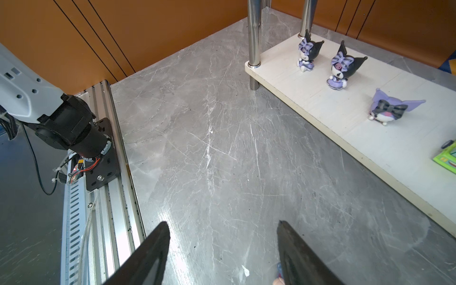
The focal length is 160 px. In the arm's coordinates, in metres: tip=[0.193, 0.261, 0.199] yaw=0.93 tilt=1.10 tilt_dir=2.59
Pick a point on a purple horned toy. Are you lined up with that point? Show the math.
Purple horned toy: pixel (309, 48)
Spot straight below the gripper: (243, 251)
Error right in the image ≈ 0.150 m
Error up in the image ≈ 0.293 m
Image right, in the arm's axes = (cos(yaw), sin(yaw)) = (cos(0.93), sin(0.93)) = (0.598, 0.802)
Image up, in the arm's axes = (-sin(yaw), cos(yaw)) = (-0.802, 0.598)
Move = error right × image right + error up × image up = 0.150 × (0.598, 0.802) + 0.293 × (-0.802, 0.598) = (-0.145, 0.296) m
New position = tip + move = (0.193, 0.261) + (-0.145, 0.296) = (0.048, 0.557) m
Distance to move = √((-0.145)² + 0.296²) = 0.330 m
Lined up (within 0.02 m)? 0.330 ≥ 0.02, so no
